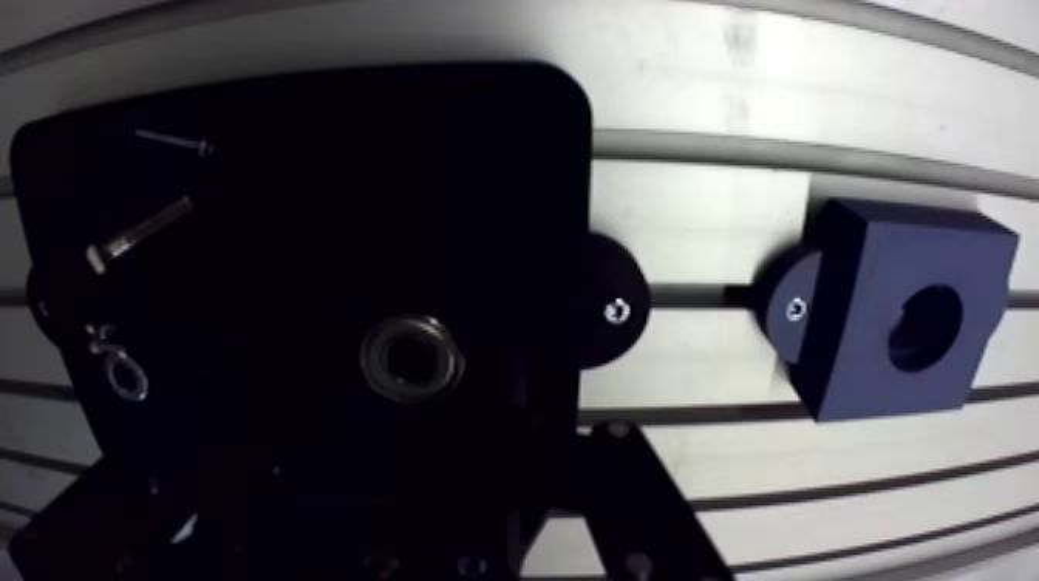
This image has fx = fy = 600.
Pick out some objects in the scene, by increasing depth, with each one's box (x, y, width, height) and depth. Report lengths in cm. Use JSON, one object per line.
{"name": "metal bolt", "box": [87, 196, 106, 79], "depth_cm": 16.4}
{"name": "small metal screw", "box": [603, 297, 29, 29], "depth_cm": 18.4}
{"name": "metal ring", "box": [360, 315, 105, 88], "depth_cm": 18.5}
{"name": "small metal screw", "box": [785, 297, 24, 26], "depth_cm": 18.6}
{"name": "dark blue block", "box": [790, 201, 227, 219], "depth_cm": 18.9}

